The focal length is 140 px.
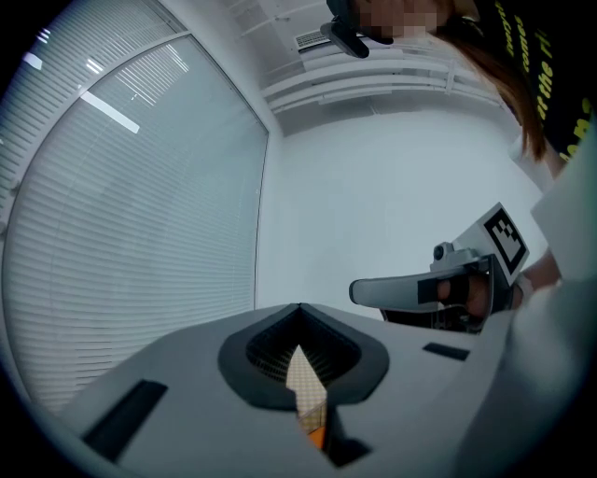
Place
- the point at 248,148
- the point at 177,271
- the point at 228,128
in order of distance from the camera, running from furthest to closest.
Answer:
1. the point at 248,148
2. the point at 228,128
3. the point at 177,271

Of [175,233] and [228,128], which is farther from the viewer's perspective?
[228,128]

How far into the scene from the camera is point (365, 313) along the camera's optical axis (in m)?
0.808

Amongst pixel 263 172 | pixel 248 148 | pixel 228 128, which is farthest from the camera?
pixel 263 172

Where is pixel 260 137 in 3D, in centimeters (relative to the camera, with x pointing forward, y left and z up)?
(101.7, 32.0, 83.7)

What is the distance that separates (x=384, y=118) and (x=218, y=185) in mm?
1666

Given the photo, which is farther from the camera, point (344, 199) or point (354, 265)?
point (344, 199)

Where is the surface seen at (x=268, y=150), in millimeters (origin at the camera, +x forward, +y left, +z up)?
(1094, 266, 750)

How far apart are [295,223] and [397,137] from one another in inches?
48.94

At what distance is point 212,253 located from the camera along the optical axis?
0.590 m

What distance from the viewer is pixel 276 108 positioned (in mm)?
1154

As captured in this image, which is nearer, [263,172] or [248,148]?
[248,148]

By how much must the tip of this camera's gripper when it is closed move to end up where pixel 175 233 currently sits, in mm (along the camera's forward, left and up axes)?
(322, 472, 66)

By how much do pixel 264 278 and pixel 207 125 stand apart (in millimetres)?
977

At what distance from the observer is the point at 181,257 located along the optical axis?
0.447 m

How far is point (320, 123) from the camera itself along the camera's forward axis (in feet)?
4.278

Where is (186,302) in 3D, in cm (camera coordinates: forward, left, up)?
(43.5, 44.0, -25.4)

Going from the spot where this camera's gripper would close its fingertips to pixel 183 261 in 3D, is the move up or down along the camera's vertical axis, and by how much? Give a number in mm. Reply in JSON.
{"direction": "down", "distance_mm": 43}

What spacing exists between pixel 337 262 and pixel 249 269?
0.583 m

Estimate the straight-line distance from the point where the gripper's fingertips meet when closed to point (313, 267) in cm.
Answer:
91.1

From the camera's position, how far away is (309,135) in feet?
4.305

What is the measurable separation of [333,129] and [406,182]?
90.7 cm

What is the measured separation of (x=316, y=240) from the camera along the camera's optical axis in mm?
1037

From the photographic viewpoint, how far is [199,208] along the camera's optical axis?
1.757ft

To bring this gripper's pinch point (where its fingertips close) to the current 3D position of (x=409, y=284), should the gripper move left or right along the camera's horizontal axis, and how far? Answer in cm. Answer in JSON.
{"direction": "right", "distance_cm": 7.6}

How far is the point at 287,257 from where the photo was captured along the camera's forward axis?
3.571ft

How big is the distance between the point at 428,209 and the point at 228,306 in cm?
141.6
